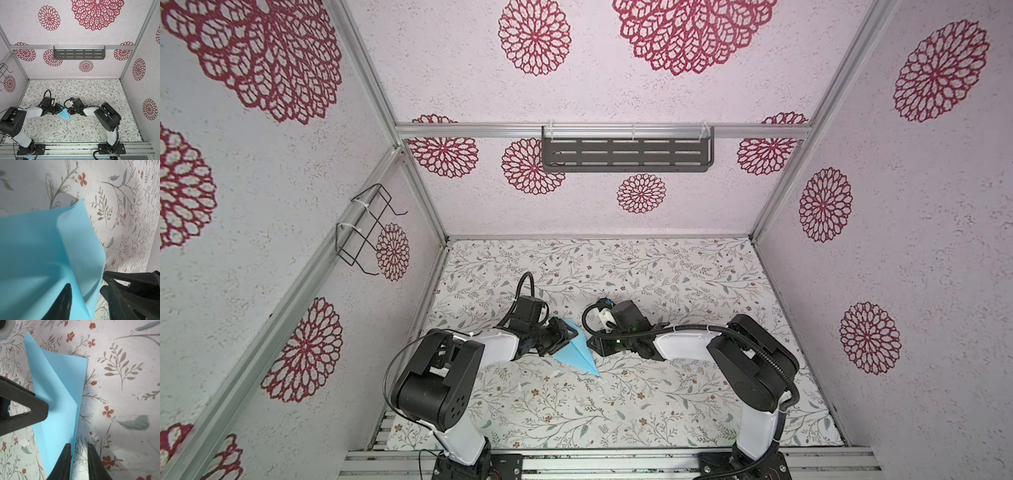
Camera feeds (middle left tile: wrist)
(1) Should you shift left or right to be lined up with the paper at 14,253? Tell me briefly.
Solution: Confirmed: left.
(2) tell me up or down in the wrist image to point at the paper at 14,253
Tell me briefly.
Solution: Camera frame says up.
(3) How far does the camera sit from the paper at 14,253? No need to be exact. Tell me briefly.
Solution: 67 millimeters.
